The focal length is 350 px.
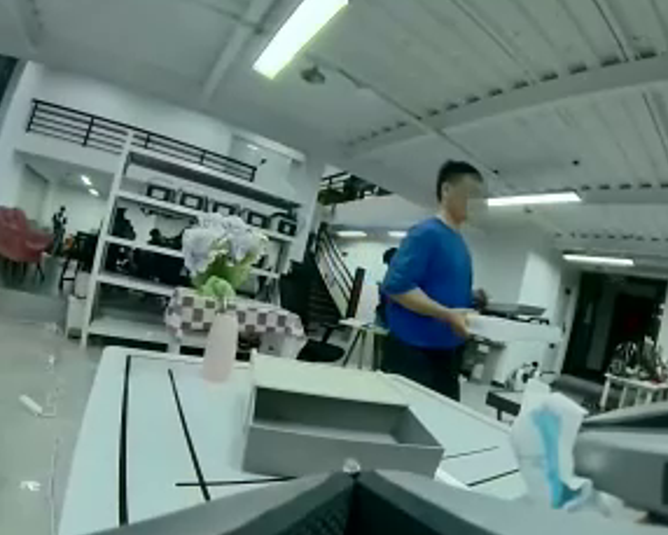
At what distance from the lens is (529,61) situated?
6.862 ft

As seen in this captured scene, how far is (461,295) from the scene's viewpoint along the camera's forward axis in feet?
4.887

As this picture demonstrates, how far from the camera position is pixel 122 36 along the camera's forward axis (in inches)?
105.95

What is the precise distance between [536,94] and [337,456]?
282.3cm

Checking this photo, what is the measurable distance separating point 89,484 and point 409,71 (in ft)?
10.113

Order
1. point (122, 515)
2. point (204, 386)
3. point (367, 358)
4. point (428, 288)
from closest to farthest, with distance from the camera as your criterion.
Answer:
point (122, 515), point (204, 386), point (428, 288), point (367, 358)

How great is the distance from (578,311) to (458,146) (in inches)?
143.51

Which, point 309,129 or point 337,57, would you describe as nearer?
point 337,57

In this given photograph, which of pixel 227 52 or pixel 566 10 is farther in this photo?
pixel 227 52

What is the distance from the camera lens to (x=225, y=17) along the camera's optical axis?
7.713 ft

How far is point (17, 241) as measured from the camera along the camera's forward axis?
329.6 centimetres

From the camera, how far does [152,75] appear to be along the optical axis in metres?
3.256

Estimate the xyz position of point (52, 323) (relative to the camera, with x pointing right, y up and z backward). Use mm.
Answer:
(-2785, -519, -2928)

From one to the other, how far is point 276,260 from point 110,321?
189.2 cm

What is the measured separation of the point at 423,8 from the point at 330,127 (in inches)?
85.35

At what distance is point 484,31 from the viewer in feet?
6.402

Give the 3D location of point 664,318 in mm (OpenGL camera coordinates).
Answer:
(4938, -700, -4050)

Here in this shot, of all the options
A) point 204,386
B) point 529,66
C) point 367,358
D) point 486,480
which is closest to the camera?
point 486,480

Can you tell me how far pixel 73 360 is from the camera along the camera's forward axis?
229.8 cm

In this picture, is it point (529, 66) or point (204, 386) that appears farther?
point (529, 66)

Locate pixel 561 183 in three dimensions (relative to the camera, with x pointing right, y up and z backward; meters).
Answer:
(2.708, 1.037, -3.733)

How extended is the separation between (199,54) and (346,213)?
3.247 meters

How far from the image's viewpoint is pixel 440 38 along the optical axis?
2.159 m
